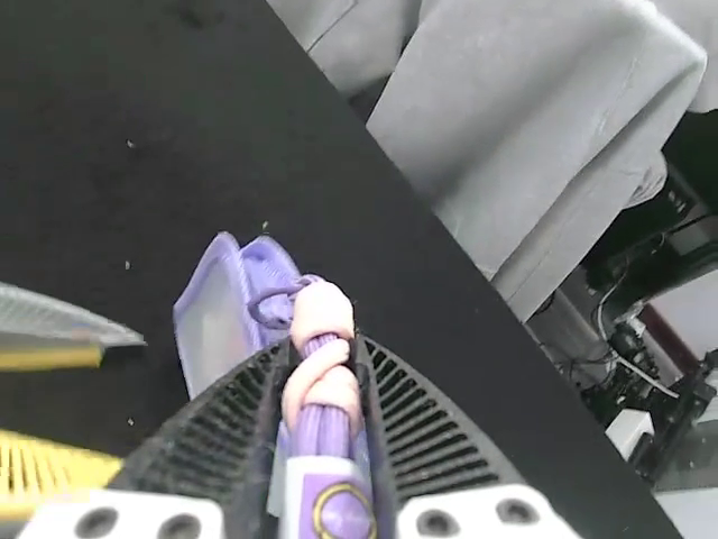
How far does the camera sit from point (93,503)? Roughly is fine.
0.07m
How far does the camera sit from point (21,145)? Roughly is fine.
0.42m
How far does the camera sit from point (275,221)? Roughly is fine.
0.48m
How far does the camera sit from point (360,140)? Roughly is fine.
0.58m
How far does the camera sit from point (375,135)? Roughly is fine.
0.73m
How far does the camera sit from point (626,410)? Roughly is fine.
1.33m
